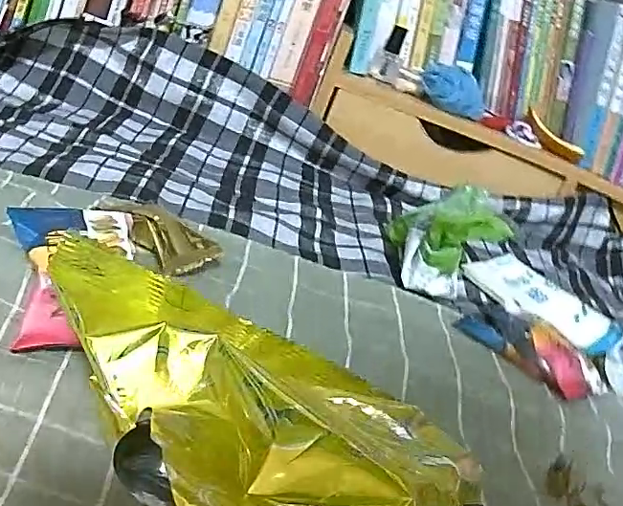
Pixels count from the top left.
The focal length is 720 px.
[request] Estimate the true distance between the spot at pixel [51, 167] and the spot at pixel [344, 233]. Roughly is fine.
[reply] 21 cm
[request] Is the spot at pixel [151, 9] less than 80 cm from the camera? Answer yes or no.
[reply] Yes
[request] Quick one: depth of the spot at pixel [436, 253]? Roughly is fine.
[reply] 43 cm
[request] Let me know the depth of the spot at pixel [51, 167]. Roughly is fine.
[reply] 43 cm
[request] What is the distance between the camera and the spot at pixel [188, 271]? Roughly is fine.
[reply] 36 cm
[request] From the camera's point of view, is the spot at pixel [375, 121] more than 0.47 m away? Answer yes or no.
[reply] Yes
